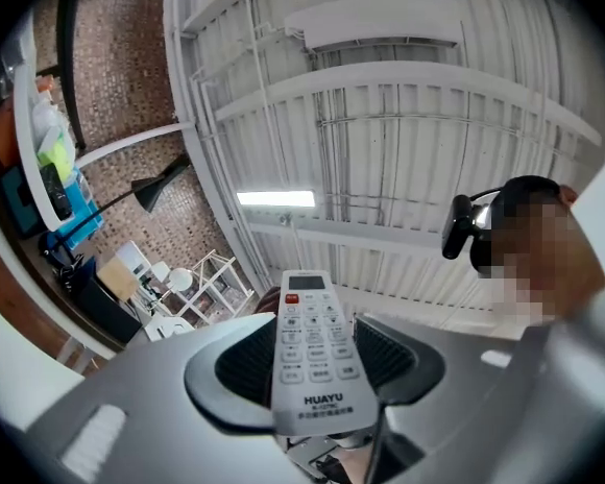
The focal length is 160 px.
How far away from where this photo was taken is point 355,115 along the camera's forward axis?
1397 millimetres

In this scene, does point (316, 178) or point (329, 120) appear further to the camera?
point (316, 178)

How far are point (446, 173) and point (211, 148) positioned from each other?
10.317 feet

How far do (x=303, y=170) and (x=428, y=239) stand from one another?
1.92 meters

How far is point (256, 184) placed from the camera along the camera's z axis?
2572mm

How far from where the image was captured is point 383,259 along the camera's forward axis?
238.8cm

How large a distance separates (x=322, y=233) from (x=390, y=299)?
2.02 meters

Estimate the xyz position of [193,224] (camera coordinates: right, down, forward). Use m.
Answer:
(-1.808, -0.276, 2.342)

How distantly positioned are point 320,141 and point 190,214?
88.63 inches

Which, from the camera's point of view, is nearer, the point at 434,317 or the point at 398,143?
the point at 398,143

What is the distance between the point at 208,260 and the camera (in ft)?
8.69

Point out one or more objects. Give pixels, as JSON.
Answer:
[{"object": "remote control", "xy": [313, 348]}]

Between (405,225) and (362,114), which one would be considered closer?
(362,114)

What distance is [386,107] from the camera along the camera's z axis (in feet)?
3.98

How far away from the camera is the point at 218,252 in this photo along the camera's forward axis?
112.89 inches

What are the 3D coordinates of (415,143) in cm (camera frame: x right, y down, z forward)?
(120.9, -106.3, 129.6)

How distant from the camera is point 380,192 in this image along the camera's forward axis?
5.957ft

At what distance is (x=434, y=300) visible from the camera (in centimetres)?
240.7
